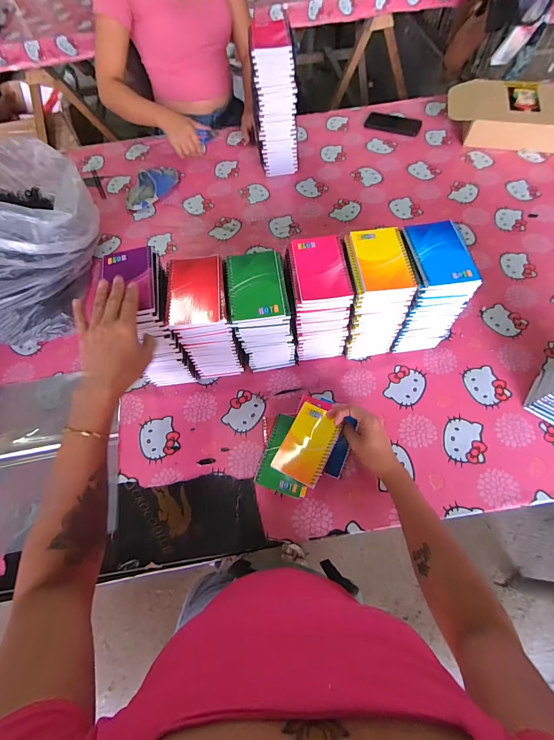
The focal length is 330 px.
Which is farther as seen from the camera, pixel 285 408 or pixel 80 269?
pixel 80 269

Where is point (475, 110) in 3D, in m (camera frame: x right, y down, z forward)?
(0.563, -0.735, 0.949)

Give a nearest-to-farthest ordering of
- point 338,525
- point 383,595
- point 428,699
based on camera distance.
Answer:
point 428,699 < point 338,525 < point 383,595

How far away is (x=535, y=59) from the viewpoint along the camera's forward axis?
57.60 inches

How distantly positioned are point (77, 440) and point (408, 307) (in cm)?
52.5

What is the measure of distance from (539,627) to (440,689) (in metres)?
1.57

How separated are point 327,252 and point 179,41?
100.1 cm

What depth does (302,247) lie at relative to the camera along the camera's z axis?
0.57 m

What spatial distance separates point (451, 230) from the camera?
57.0cm

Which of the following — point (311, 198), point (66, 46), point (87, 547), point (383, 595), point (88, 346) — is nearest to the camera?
point (87, 547)

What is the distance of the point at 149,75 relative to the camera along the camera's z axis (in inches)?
42.11

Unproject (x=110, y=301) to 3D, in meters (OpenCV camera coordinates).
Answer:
(-0.228, -0.093, 0.458)

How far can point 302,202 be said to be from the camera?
3.088ft

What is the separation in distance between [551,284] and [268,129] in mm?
794

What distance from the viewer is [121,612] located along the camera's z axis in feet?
4.44

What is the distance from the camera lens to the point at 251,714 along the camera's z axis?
212 millimetres

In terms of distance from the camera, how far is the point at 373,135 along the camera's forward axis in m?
1.06

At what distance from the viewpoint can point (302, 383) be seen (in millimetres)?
687

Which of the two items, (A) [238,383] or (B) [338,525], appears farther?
(A) [238,383]

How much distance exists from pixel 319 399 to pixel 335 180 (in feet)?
2.27

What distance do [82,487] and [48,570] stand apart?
0.269 feet

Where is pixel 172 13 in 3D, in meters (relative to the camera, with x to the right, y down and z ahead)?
(-0.300, -1.024, 0.963)

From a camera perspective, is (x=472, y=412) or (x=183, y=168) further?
(x=183, y=168)
